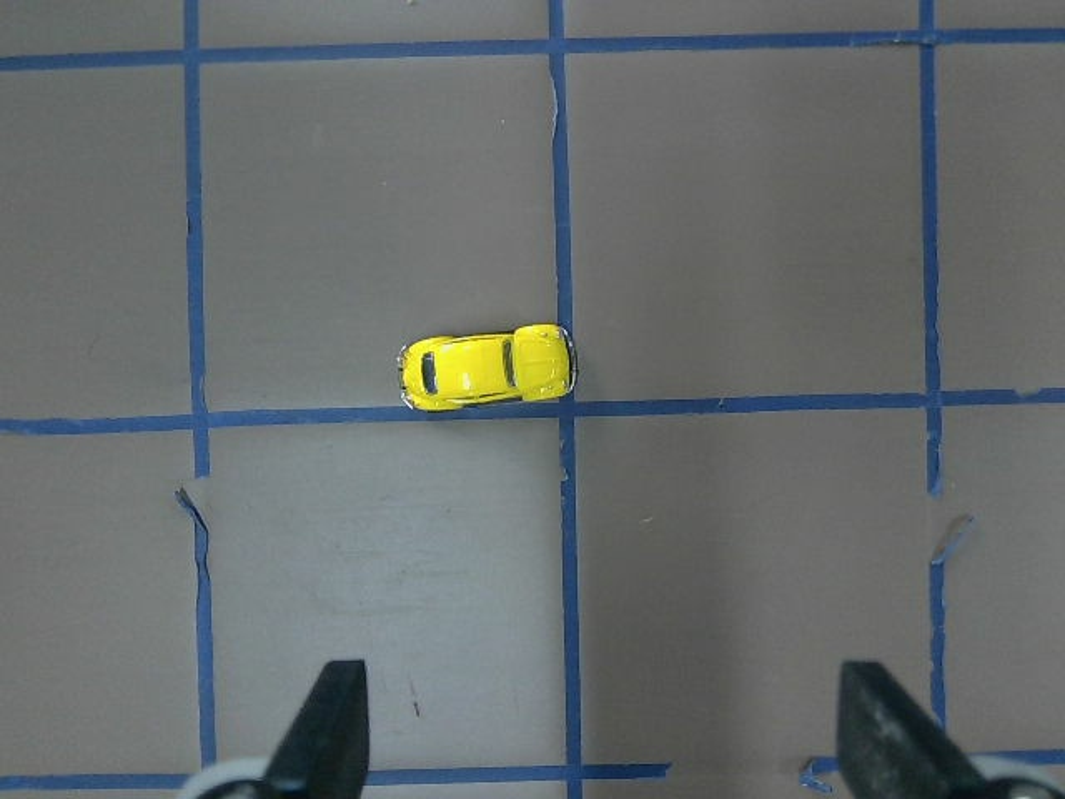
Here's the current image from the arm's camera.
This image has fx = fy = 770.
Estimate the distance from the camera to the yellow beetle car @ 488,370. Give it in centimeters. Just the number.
46.8

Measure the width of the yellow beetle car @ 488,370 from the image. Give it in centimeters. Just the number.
4.3

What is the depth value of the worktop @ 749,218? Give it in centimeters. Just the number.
50.6

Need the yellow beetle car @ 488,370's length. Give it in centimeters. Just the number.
11.2

